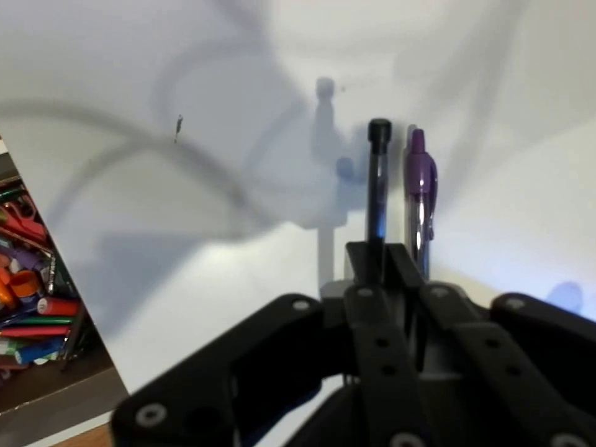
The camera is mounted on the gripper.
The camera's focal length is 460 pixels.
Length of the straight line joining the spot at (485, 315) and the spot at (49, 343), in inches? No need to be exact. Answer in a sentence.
The spot at (485, 315) and the spot at (49, 343) sit about 21 inches from each other.
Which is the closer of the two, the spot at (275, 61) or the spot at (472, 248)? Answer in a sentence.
Between the spot at (275, 61) and the spot at (472, 248), the one that comes first in depth is the spot at (275, 61).
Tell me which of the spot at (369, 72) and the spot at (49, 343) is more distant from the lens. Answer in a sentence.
Comparing how far the spot at (369, 72) and the spot at (49, 343) are from the camera, the farther is the spot at (49, 343).
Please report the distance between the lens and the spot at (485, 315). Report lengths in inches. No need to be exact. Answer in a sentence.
The camera is separated from the spot at (485, 315) by 5 inches.
